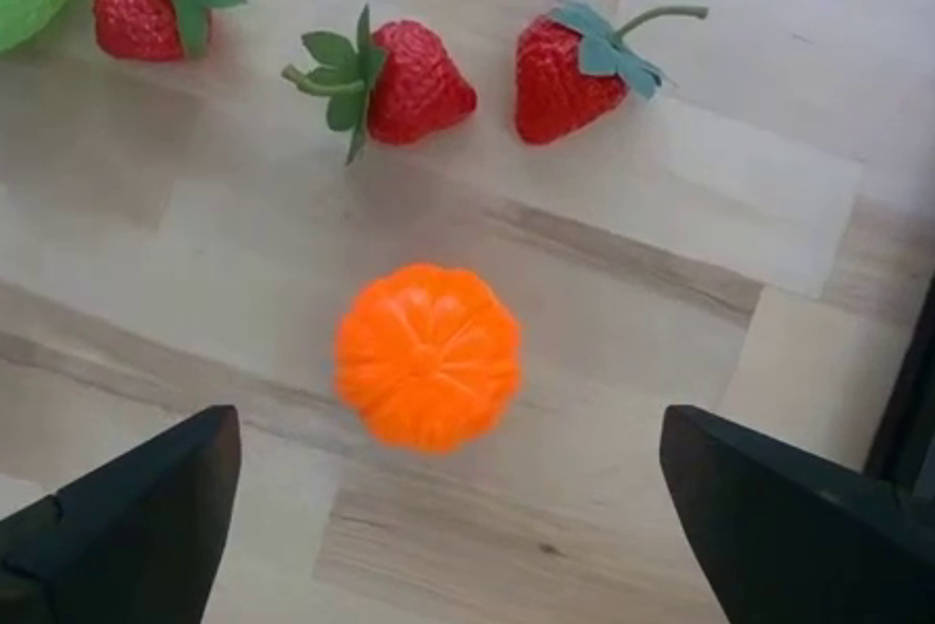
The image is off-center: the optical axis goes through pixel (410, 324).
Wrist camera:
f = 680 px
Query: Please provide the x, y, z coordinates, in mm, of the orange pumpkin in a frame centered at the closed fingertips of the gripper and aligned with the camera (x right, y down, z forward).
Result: (-4, -16, 65)
